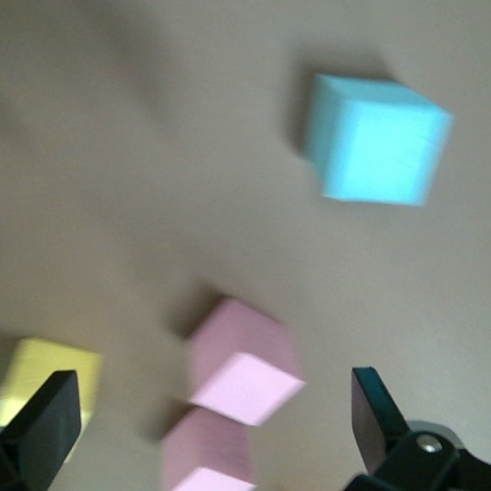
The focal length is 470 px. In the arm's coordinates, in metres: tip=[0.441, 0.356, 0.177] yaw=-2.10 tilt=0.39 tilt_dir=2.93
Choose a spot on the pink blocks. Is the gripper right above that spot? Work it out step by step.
Pink blocks: pixel (243, 362)
Spot straight below the gripper: (195, 171)
Error right in the image: about 0.024 m
Error up in the image: about -0.123 m
Image right, in the arm's axes = (cos(yaw), sin(yaw)) = (cos(-2.10), sin(-2.10)) = (-0.505, -0.863)
Image up, in the arm's axes = (-sin(yaw), cos(yaw)) = (0.863, -0.505)
Move = error right * image right + error up * image up = 0.024 * (-0.505, -0.863) + (-0.123) * (0.863, -0.505) = (-0.118, 0.041) m
Target = tip + move = (0.441, 0.356) + (-0.118, 0.041) = (0.323, 0.397) m
Length of the move = sqrt((-0.118)^2 + 0.041^2) = 0.125 m
Lined up (within 0.02 m)? 0.125 >= 0.02, so no
